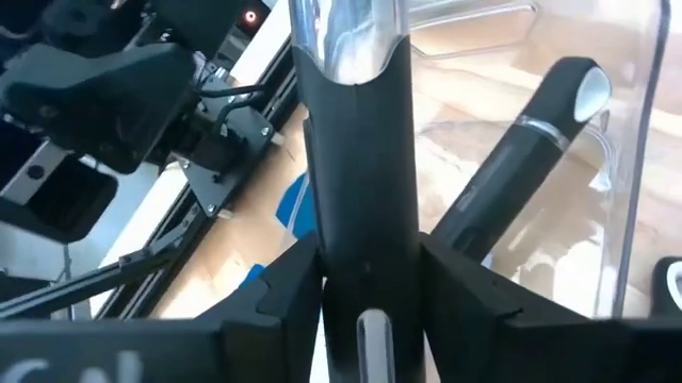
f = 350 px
the point at <108, 84> observed depth (mm)	141
real distance the point at <108, 84> to the point at <141, 87> (mm)	13
depth to the point at <99, 53> (mm)	176
nearer the camera, the point at <141, 87> or the point at <183, 222>	point at <141, 87>
the point at <67, 71> camera distance (mm)	141
direct distance the point at <183, 222>–the point at <67, 71> (mm)	297
larger camera distance the point at <92, 22> or the point at <243, 295>	point at <92, 22>
